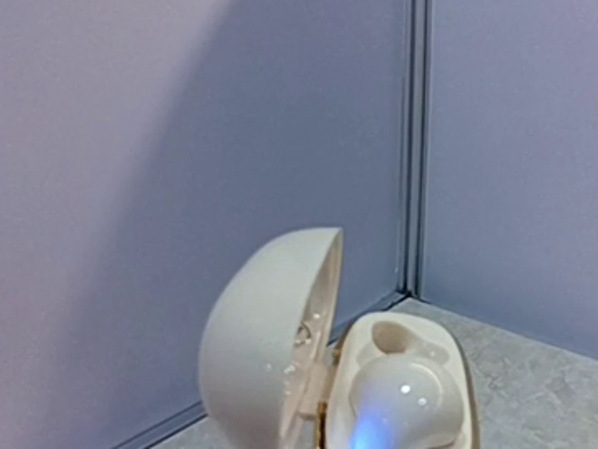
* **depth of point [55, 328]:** 51.8 cm.
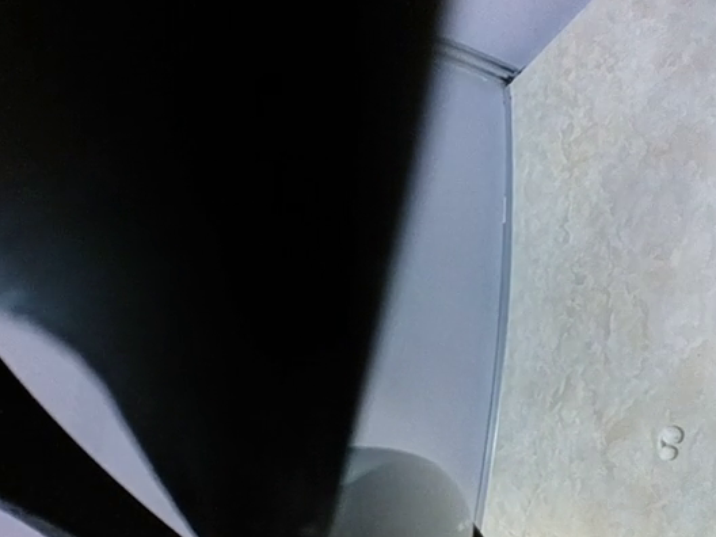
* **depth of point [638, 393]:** 35.0 cm.
